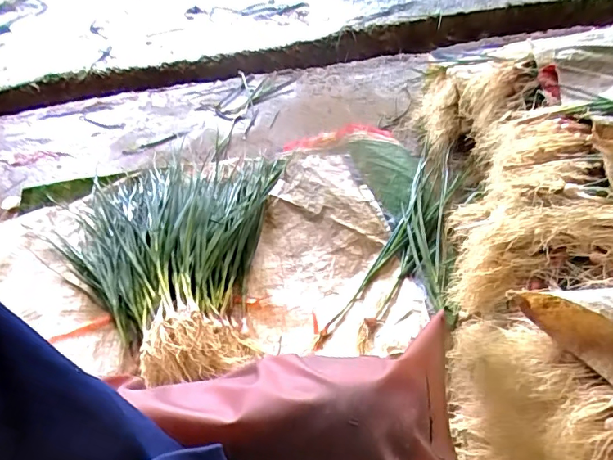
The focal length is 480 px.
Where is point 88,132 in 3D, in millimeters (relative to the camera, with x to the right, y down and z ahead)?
(-601, -270, 1311)

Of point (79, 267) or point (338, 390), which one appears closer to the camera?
point (338, 390)

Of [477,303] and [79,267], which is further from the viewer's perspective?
[79,267]

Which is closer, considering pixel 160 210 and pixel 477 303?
pixel 477 303

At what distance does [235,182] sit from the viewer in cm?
106.2

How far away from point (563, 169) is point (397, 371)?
50.4cm

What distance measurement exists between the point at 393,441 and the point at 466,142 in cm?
92.9

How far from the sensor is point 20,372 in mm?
256

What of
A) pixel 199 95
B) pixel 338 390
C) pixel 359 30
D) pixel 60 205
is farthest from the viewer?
pixel 359 30

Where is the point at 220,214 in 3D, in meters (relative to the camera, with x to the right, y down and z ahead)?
(-0.176, -0.033, 0.971)

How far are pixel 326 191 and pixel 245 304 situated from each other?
28.2cm

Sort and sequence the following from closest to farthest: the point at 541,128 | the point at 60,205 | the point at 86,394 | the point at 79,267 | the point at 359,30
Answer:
the point at 86,394 < the point at 541,128 < the point at 79,267 < the point at 60,205 < the point at 359,30

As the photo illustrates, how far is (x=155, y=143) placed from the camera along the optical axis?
1.218m

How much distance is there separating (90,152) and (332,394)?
1141 mm

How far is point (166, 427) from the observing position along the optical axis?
330 mm

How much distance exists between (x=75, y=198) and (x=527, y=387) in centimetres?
95.6

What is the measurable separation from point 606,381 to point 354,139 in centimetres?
76.5

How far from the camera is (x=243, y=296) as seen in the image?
2.991 ft

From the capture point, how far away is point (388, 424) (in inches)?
12.50

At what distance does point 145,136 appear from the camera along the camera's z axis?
128.8 centimetres

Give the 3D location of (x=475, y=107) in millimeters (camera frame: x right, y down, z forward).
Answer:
(380, -275, 1067)

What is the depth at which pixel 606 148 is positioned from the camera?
64.1 cm

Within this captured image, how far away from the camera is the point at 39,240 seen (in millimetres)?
992
